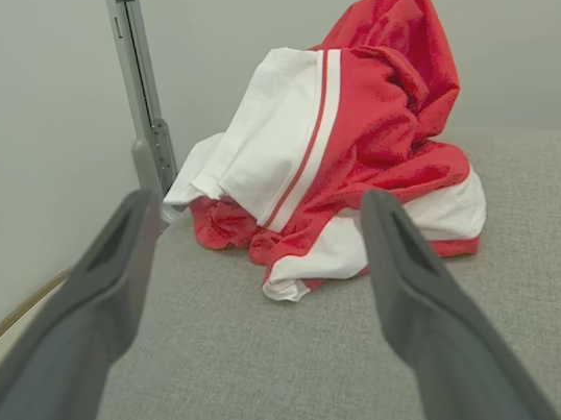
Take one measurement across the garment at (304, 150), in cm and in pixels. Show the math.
Physical span: about 23.6 cm
Edges: (171, 187), (449, 110)
Apparent span = sqrt((449 - 171)^2 + (187 - 110)^2) = 288 px
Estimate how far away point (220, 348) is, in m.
0.305
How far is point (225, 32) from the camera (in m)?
0.904
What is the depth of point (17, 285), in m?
0.685
